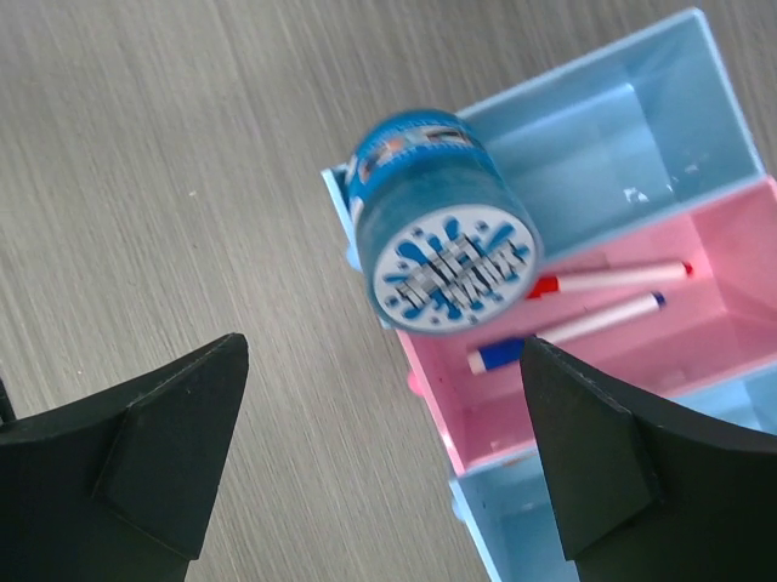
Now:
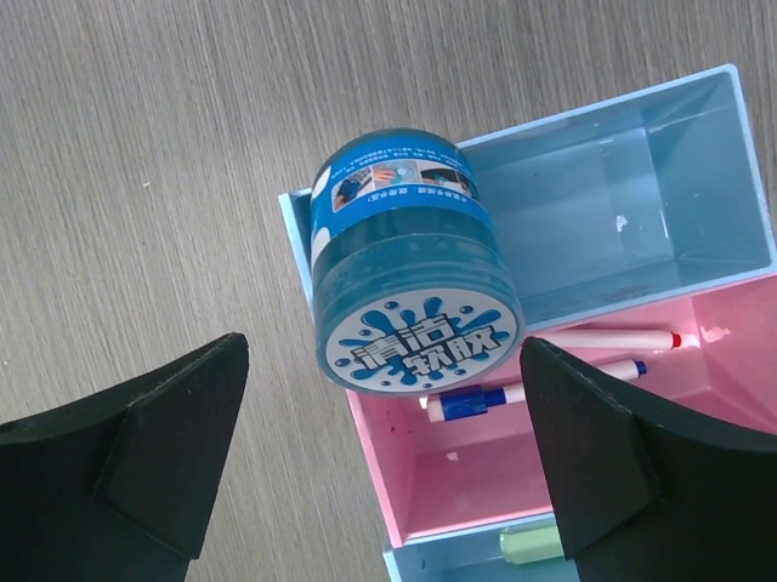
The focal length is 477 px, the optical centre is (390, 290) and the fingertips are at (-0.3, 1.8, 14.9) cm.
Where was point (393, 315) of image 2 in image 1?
[421, 243]
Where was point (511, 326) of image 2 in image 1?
[528, 240]
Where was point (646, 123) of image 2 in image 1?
[631, 77]
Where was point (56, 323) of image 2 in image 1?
[122, 330]
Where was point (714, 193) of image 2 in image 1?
[700, 125]
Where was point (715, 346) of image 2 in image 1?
[725, 268]
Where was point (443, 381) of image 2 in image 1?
[485, 311]
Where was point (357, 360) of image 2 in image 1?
[403, 297]
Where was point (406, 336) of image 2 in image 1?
[437, 263]
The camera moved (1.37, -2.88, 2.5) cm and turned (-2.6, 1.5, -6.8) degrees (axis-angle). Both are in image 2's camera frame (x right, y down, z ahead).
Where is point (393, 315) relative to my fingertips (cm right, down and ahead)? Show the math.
In image 1: (421, 243)
Lens distortion: small
With the camera's turn undone = (421, 243) rotated by (2.6, -1.5, 6.8) degrees = (415, 224)
Shift in y = 224 - 315 = -91 px
Pixels from centre = 224 - 290 = -66 px
Depth = (focal length * move down - pixels from centre * move ahead) / shift = (477 * (-2.88) - (-66) * 2.5) / (-91) = (-1373.76 - (-165)) / (-91) = -1208.76 / (-91) = 13.3 cm
Right of the camera = (x - centre x) * depth / focal length = (393 - 390) * 13.3 / 477 = 0.1 cm
Down from the camera = (y - centre y) * depth / focal length = (315 - 290) * 13.3 / 477 = 0.7 cm
From the fingertips = (right, down, depth) - fingertips = (0.1, 0.7, 13.3) - (-0.3, 1.8, 14.9) = (0.4, -1.1, -1.6) cm
Would the fingertips close on that exact spot? no
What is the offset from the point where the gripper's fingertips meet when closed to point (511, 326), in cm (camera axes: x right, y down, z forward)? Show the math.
In image 1: (528, 240)
Lens distortion: small
With the camera's turn undone = (528, 240) rotated by (2.6, -1.5, 6.8) degrees = (521, 234)
Shift in y = 234 - 326 = -92 px
Pixels from centre = 234 - 290 = -56 px
Depth = (focal length * move down - pixels from centre * move ahead) / shift = (477 * (-2.88) - (-56) * 2.5) / (-92) = (-1373.76 - (-140)) / (-92) = -1233.76 / (-92) = 13.4 cm
Right of the camera = (x - centre x) * depth / focal length = (511 - 390) * 13.4 / 477 = 3.4 cm
Down from the camera = (y - centre y) * depth / focal length = (326 - 290) * 13.4 / 477 = 1.0 cm
From the fingertips = (right, down, depth) - fingertips = (3.4, 1.0, 13.4) - (-0.3, 1.8, 14.9) = (3.7, -0.8, -1.5) cm
Would the fingertips close on that exact spot? maybe
